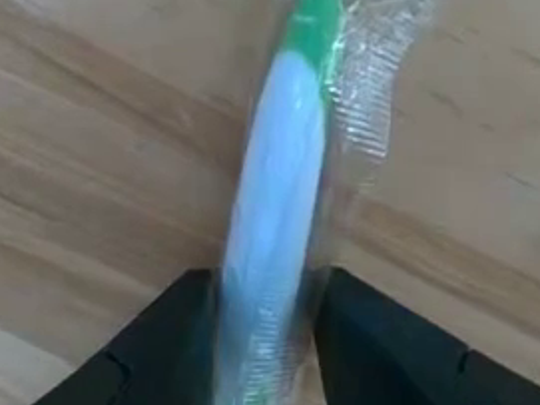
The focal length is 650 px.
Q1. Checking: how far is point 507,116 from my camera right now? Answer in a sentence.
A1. The depth is 92 mm.

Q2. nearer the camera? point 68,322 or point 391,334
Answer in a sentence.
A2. Point 391,334 is nearer.

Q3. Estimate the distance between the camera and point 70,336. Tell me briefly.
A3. Roughly 102 mm.

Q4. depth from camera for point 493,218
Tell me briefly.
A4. Depth: 97 mm.

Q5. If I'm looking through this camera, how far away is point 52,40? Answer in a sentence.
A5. That's 87 mm.

